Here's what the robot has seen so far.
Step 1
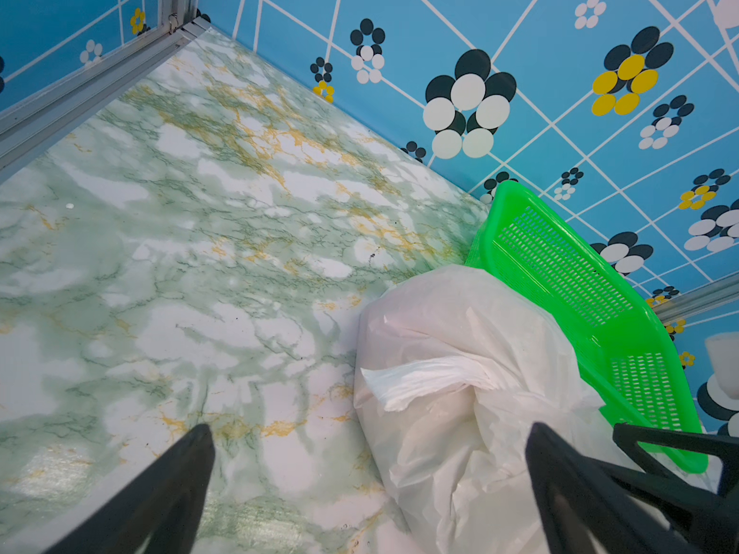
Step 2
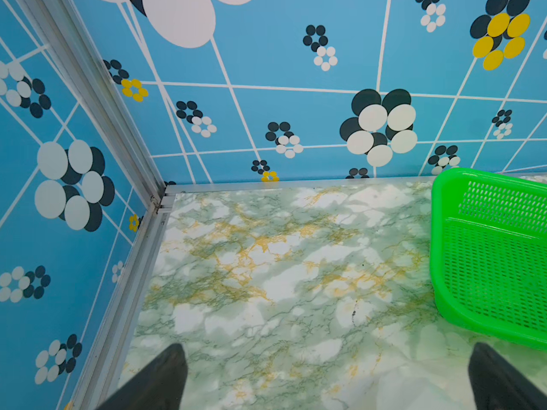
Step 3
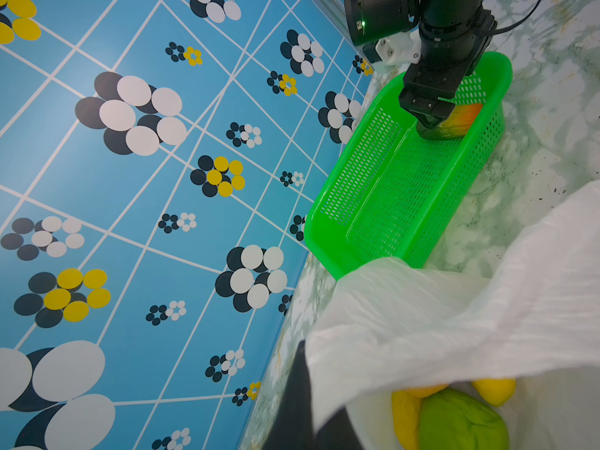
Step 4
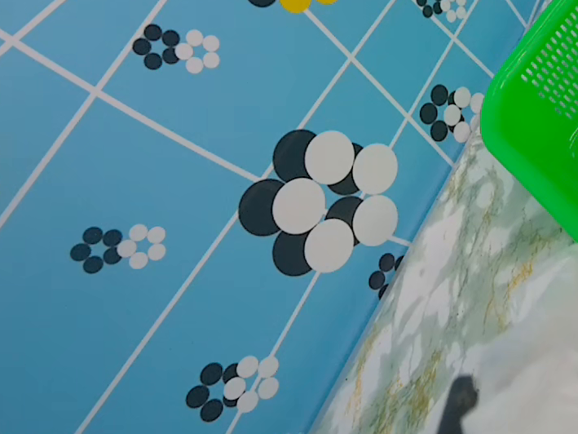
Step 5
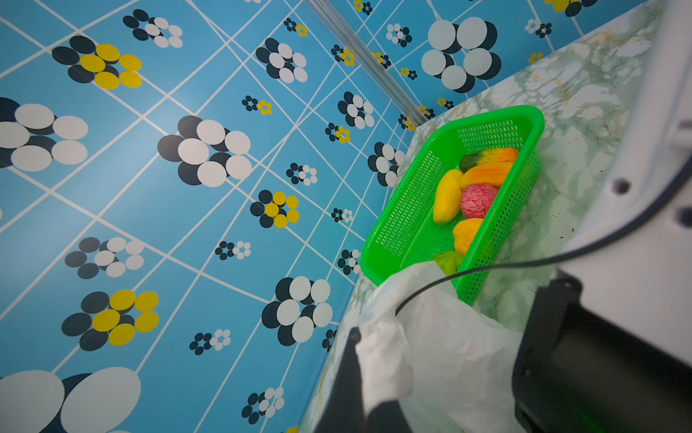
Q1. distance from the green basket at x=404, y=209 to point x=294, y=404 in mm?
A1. 493 millimeters

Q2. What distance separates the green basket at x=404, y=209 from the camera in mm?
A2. 566 millimeters

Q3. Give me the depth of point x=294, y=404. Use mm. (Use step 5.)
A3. 559 millimeters

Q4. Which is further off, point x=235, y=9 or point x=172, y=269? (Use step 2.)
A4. point x=172, y=269

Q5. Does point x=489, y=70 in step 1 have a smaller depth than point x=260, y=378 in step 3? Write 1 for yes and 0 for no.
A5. 1

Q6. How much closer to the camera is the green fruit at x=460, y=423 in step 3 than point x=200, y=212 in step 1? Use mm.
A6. 69 millimeters

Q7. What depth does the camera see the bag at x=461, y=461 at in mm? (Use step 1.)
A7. 241 millimeters

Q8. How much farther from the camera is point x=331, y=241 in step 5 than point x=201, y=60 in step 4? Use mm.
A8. 121 millimeters

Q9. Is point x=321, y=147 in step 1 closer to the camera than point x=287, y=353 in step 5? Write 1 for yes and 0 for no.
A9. 1

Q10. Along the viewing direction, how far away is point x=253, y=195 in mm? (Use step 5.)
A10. 581 millimeters

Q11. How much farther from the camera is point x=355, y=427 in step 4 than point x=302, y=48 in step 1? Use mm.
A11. 89 millimeters

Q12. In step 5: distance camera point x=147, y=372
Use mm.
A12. 435 millimeters

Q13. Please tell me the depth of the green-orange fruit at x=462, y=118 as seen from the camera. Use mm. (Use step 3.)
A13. 383 millimeters

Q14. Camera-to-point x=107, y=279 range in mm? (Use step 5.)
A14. 425 millimeters

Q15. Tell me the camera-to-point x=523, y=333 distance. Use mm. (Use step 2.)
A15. 293 millimeters

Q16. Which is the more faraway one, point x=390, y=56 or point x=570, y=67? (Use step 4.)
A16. point x=390, y=56

